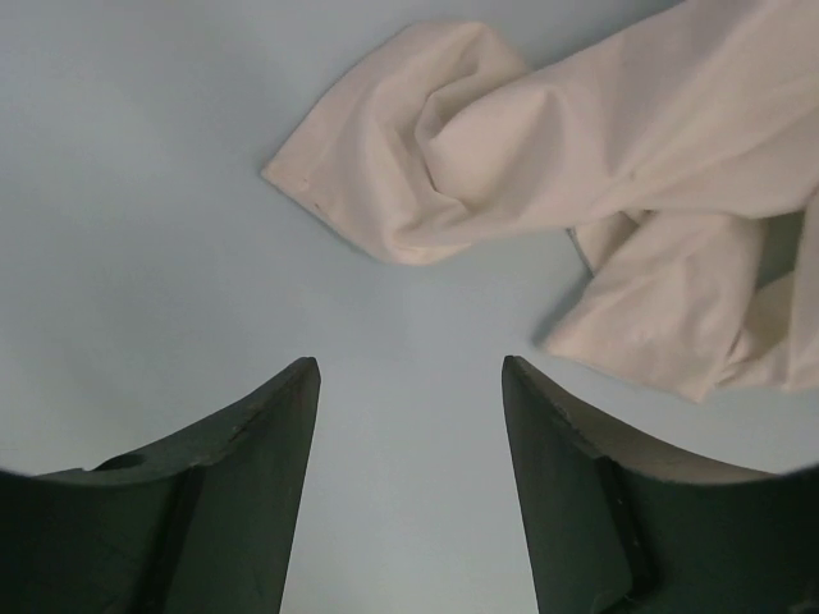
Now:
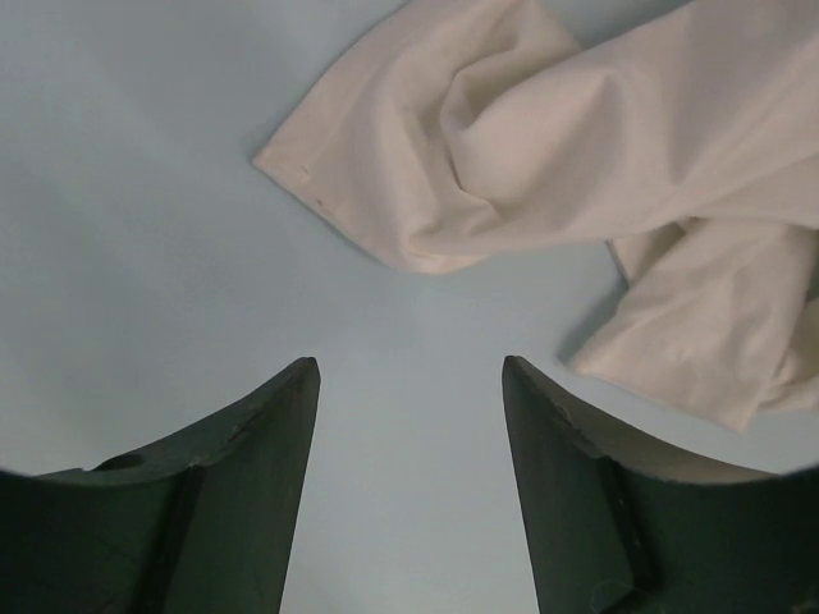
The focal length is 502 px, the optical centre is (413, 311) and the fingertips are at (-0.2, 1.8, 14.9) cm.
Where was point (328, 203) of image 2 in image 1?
[324, 206]
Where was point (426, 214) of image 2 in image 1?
[407, 212]
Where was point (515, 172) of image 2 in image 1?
[478, 174]
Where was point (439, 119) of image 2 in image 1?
[414, 133]
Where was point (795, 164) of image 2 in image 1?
[723, 160]
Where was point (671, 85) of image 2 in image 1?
[604, 96]
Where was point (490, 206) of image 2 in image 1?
[461, 204]
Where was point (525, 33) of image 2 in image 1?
[484, 61]
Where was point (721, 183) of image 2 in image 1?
[653, 176]
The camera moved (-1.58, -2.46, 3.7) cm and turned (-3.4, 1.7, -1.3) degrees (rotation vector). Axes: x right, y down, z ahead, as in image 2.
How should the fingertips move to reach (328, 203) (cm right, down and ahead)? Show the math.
Match in image 1: (324, 206)
Lens distortion: small
Without the rotation = (324, 206) rotated by (3.4, -1.7, 1.3) degrees = (310, 172)
Parallax in y = 172 − 203 = -31 px
Pixels from centre = 172 − 311 = -139 px
Depth = (focal length × move down − pixels from centre × move ahead) / parallax = (502 × (-2.46) − (-139) × 3.7) / (-31) = (-1234.92 − (-514.3)) / (-31) = -720.62 / (-31) = 23.2 cm
Right of the camera = (x − centre x) × depth / focal length = (328 − 413) × 23.2 / 502 = -3.9 cm
Down from the camera = (y − centre y) × depth / focal length = (203 − 311) × 23.2 / 502 = -5.0 cm
Offset = (right, down, depth) − fingertips = (-3.9, -5.0, 23.2) − (-0.2, 1.8, 14.9) = (-3.7, -6.8, 8.3) cm
Would the fingertips close on that exact spot? no
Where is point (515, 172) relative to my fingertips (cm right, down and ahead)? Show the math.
Match in image 1: (478, 174)
Lens distortion: small
Without the rotation = (478, 174) rotated by (3.4, -1.7, 1.3) degrees = (467, 143)
Parallax in x = 467 − 515 = -48 px
Pixels from centre = 467 − 413 = 54 px
Depth = (focal length × move right − pixels from centre × move ahead) / parallax = (502 × (-1.58) − 54 × 3.7) / (-48) = (-793.16 − 199.8) / (-48) = -992.96 / (-48) = 20.7 cm
Right of the camera = (x − centre x) × depth / focal length = (515 − 413) × 20.7 / 502 = 4.2 cm
Down from the camera = (y − centre y) × depth / focal length = (172 − 311) × 20.7 / 502 = -5.7 cm
Offset = (right, down, depth) − fingertips = (4.2, -5.7, 20.7) − (-0.2, 1.8, 14.9) = (4.4, -7.5, 5.8) cm
Would the fingertips close on that exact spot? no
